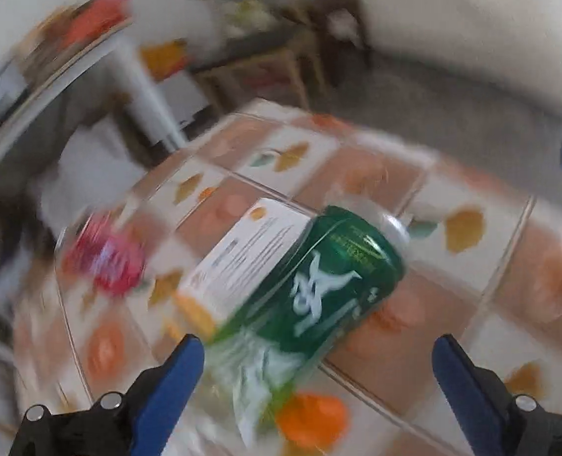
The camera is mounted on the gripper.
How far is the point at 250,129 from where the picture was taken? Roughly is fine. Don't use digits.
forty centimetres
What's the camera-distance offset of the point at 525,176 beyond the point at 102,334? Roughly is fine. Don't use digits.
forty-six centimetres
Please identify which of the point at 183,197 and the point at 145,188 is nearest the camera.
the point at 183,197
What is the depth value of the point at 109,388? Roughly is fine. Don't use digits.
twenty-three centimetres
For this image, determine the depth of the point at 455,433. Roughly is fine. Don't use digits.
thirteen centimetres
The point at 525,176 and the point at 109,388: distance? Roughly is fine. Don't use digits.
one hundred twelve centimetres
